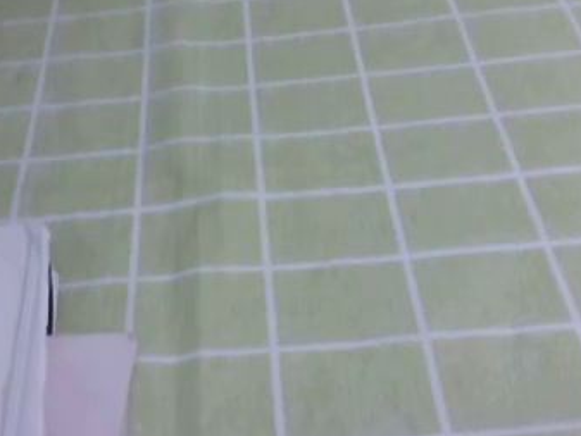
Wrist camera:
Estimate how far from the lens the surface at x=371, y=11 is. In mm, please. 467
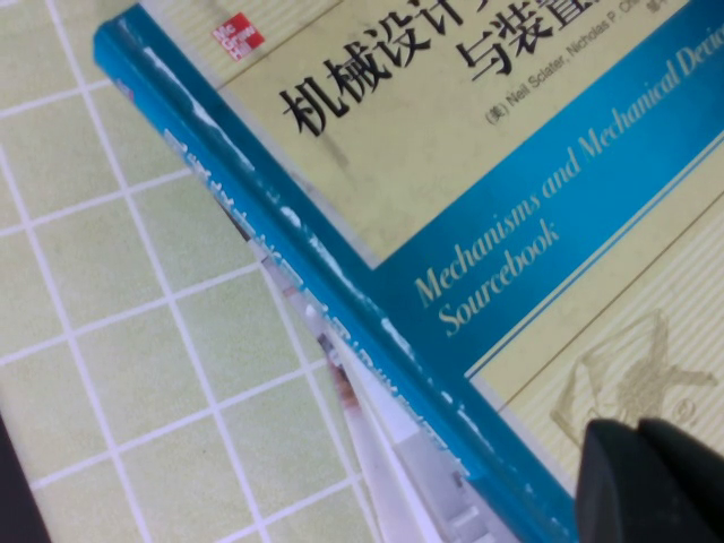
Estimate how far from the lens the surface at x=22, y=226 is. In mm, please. 270
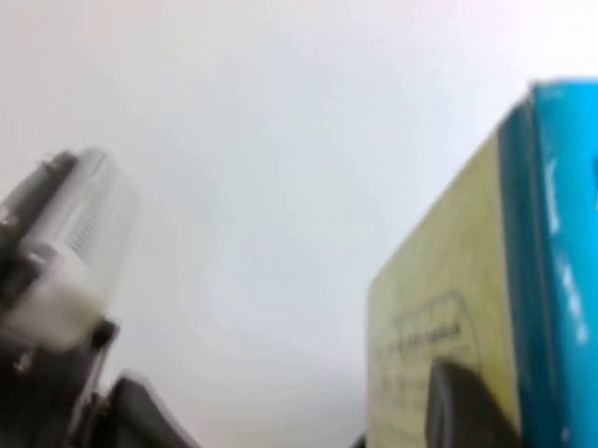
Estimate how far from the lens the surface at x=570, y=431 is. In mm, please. 69
